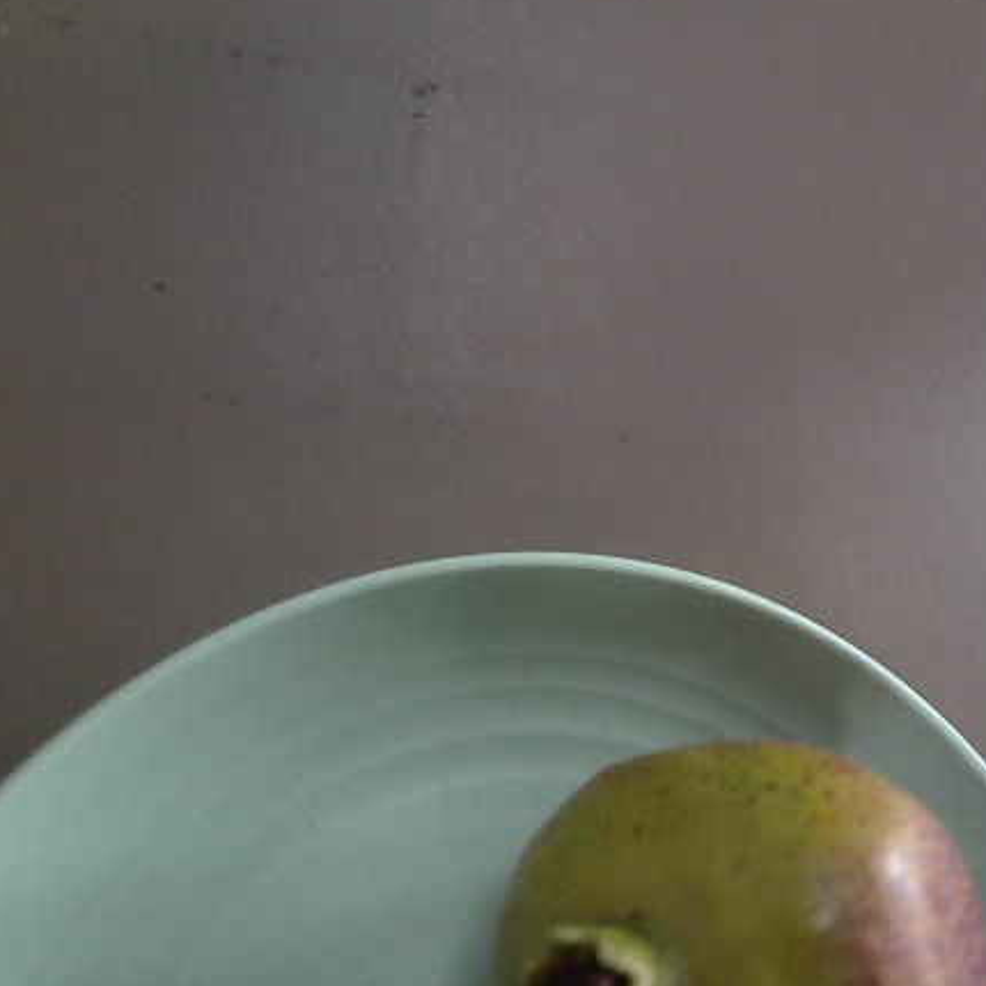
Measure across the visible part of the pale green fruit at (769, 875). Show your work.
Real size: about 7.1 cm
Edge pixels: (514, 875), (968, 875)
Size in the image = 968 - 514 = 454 px
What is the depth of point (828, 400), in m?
0.253
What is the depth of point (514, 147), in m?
0.247
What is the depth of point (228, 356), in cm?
21.5
